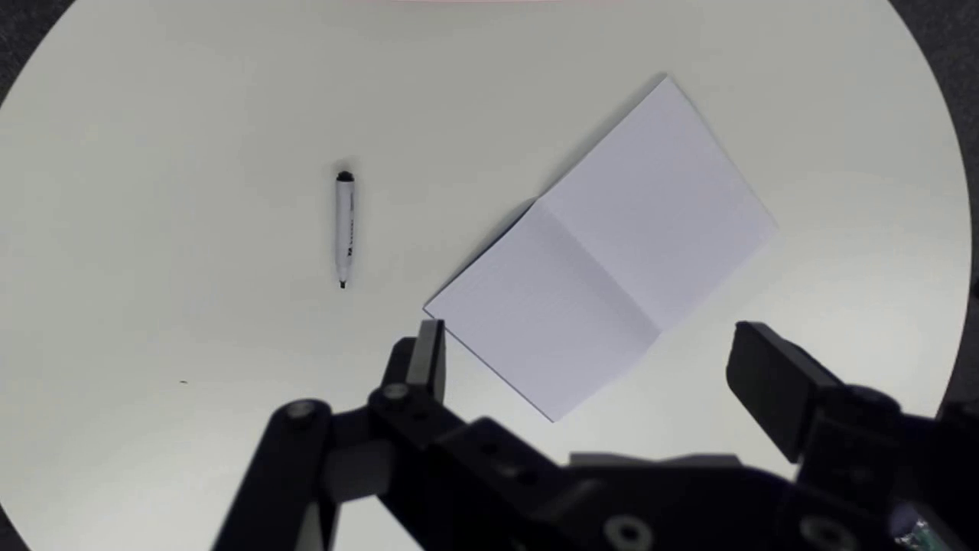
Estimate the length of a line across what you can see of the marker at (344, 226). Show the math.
True span ≈ 12.2 cm
Edge pixels: (343, 288), (345, 171)
Apparent span = √((345 - 343)² + (288 - 171)²) = 117 px
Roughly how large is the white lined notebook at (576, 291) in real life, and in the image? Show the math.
True span ≈ 34.5 cm
Edge pixels: (494, 370), (723, 152)
Apparent span = √((723 - 494)² + (370 - 152)²) = 316 px
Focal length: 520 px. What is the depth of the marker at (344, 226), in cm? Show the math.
Depth = focal length × true span / apparent span = 520 × 12.2 / 117 = 54.2 cm
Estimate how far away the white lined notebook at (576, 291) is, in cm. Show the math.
Depth = focal length × true span / apparent span = 520 × 34.5 / 316 = 56.8 cm
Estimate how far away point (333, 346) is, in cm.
57.7
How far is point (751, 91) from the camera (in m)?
0.538
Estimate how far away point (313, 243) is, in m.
0.535
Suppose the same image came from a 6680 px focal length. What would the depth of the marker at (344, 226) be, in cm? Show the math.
Depth = focal length × true span / apparent span = 6680 × 12.2 / 117 = 696.5 cm
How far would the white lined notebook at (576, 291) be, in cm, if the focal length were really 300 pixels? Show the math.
Depth = focal length × true span / apparent span = 300 × 34.5 / 316 = 32.8 cm
